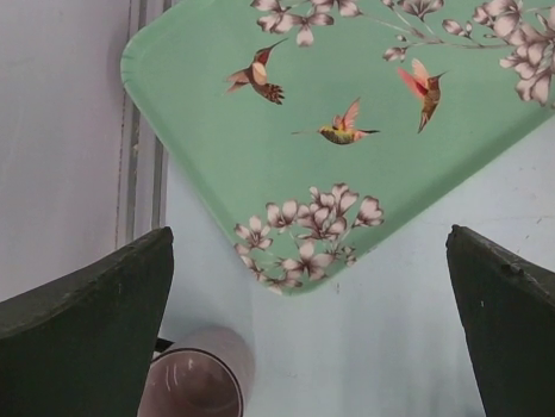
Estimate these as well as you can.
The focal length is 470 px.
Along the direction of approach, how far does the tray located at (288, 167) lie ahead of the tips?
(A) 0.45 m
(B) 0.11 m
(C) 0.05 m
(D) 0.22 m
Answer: (D)
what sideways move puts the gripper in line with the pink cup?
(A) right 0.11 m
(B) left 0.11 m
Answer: (B)
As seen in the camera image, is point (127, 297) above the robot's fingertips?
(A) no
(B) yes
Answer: (A)
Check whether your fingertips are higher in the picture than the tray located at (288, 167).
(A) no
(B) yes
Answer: (A)
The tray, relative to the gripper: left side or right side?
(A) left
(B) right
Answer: (A)
